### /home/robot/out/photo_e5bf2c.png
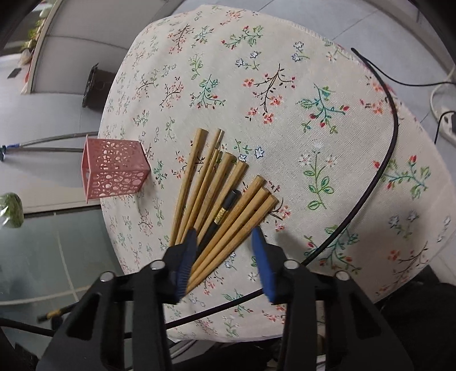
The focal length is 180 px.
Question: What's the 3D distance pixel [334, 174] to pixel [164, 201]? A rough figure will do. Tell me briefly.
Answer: I get 211 mm.

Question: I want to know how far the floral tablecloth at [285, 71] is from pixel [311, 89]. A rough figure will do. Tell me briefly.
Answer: 30 mm or so.

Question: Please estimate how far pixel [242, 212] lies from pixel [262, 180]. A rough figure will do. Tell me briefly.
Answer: Estimated: 35 mm.

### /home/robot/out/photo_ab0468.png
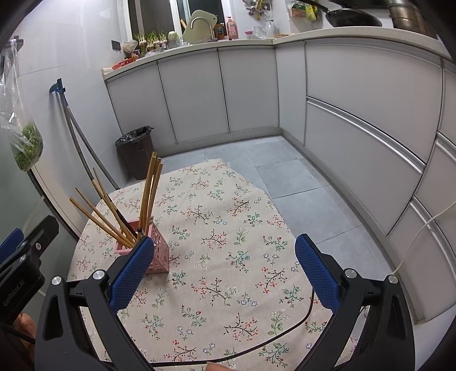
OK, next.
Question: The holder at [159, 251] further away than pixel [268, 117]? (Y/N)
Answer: N.

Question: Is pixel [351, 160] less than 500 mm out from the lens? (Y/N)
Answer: N.

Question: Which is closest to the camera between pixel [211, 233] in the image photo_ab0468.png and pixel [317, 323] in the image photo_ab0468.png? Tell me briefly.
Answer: That's pixel [317, 323] in the image photo_ab0468.png.

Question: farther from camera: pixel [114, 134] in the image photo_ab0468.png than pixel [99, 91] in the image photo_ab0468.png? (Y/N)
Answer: Y.

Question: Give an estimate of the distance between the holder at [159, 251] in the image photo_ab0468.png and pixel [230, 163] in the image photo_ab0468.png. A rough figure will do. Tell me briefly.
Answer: They're about 882 mm apart.

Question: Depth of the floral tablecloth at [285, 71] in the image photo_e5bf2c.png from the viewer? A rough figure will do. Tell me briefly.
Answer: It's 124 mm away.

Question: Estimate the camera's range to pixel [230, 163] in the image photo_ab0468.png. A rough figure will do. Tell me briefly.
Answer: The depth is 1131 mm.

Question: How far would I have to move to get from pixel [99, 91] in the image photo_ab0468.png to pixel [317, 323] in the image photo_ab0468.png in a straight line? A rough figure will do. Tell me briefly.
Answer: 1422 mm

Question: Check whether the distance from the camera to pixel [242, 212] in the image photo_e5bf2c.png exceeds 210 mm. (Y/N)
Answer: N.

